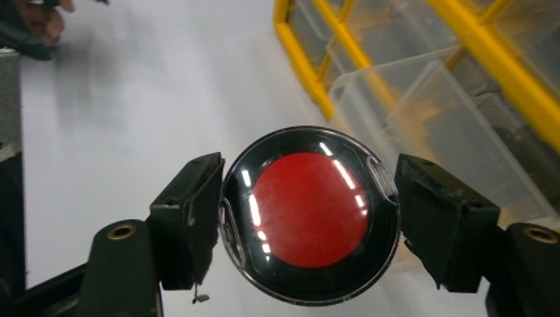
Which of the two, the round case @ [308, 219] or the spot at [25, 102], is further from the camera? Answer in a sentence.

The spot at [25, 102] is more distant.

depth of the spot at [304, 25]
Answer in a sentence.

The spot at [304, 25] sits about 38.6 cm away.

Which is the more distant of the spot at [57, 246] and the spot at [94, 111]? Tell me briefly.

Farther: the spot at [94, 111]

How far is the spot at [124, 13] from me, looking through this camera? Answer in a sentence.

The depth is 43.2 cm.

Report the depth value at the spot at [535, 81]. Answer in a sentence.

I'd say 16.2 cm.

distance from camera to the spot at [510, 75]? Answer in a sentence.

The camera is 16.7 cm from the spot at [510, 75].

